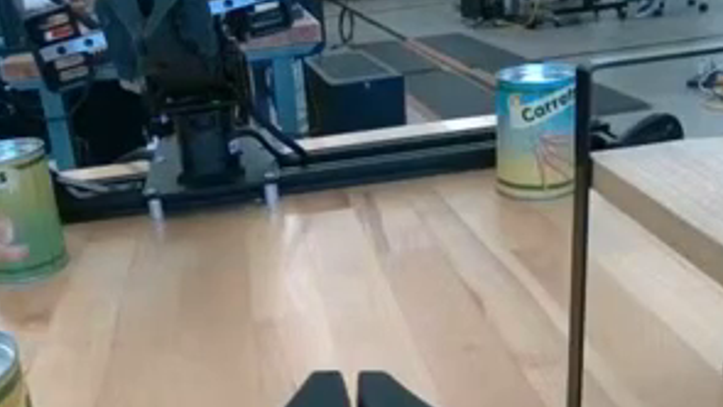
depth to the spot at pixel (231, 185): 29.1 in.
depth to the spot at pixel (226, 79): 28.0 in.
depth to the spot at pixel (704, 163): 10.8 in.
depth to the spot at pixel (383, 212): 27.1 in.
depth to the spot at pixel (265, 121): 30.6 in.
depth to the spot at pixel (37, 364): 18.9 in.
